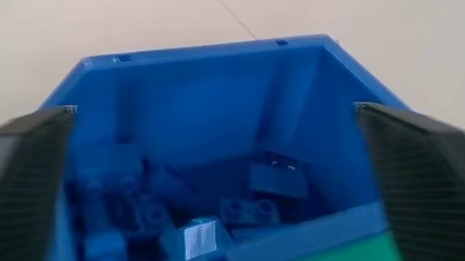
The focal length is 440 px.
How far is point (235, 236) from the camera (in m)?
0.21
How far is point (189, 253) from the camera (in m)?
0.19
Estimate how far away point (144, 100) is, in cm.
21.9
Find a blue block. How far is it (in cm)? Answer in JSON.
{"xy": [238, 212], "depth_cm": 21.8}
